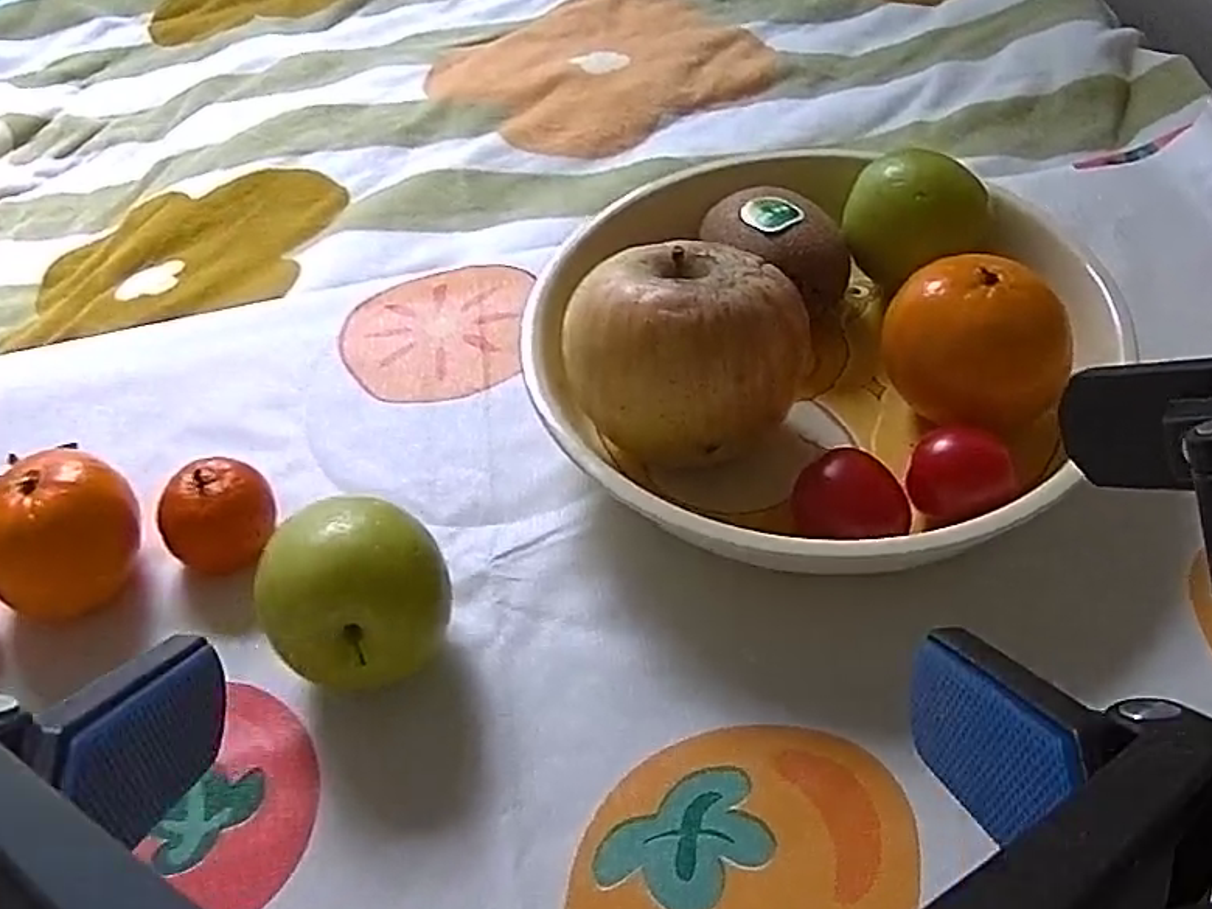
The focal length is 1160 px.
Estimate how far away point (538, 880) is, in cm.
27.5
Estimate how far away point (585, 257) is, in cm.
41.3
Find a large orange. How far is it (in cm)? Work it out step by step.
Location: (978, 327)
Opposite edges: (963, 421), (991, 255)
Span in the image = sqrt((991 - 963)^2 + (421 - 255)^2) = 168 px
Physical span: about 5.2 cm
Distance from the camera = focal length * physical span / span in the image = 1160 * 5.2 / 168 = 35.9 cm
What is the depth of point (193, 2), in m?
1.191
